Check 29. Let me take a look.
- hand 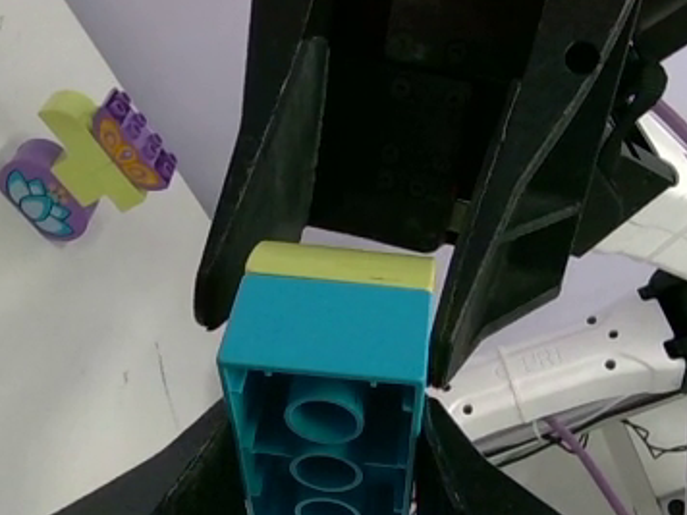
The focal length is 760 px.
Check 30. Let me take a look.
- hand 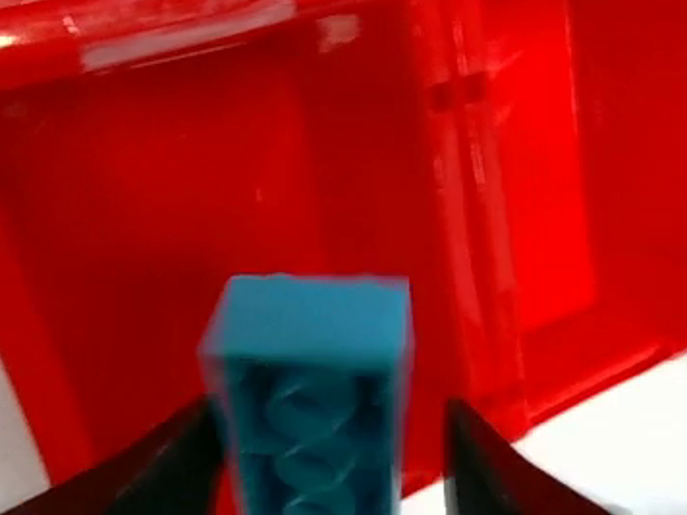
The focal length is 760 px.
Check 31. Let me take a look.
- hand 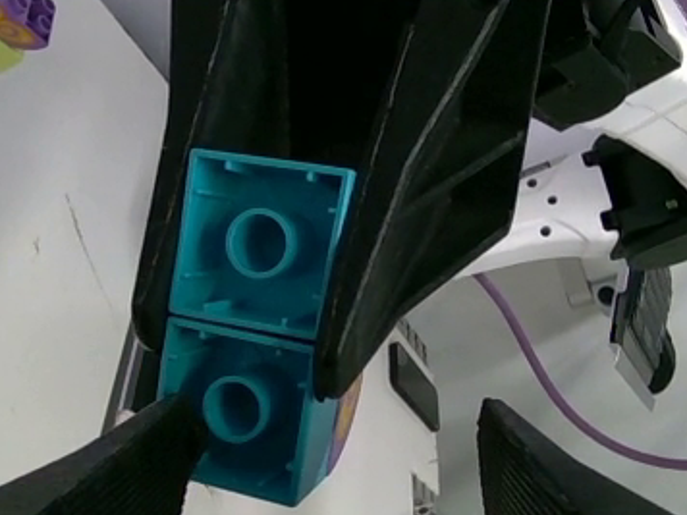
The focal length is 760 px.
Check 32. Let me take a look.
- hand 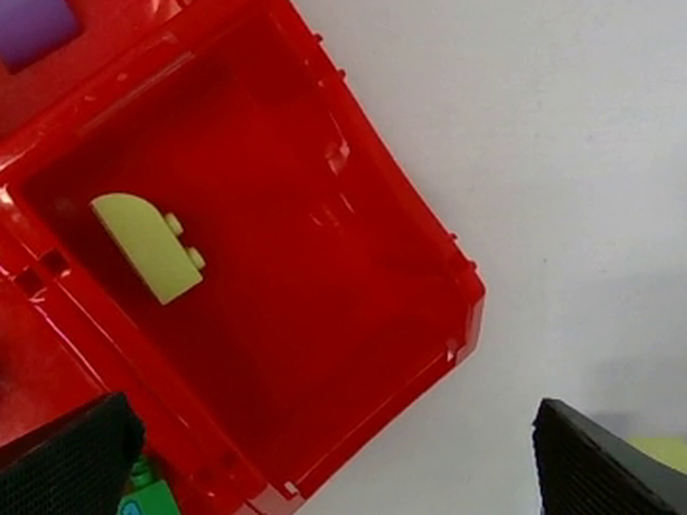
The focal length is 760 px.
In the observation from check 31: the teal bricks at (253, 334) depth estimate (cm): 13.7
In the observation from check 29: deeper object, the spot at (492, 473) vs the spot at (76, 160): spot at (76, 160)
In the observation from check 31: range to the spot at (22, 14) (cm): 41.2
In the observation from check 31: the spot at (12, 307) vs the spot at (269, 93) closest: spot at (269, 93)
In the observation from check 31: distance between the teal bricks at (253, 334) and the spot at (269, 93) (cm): 6.8
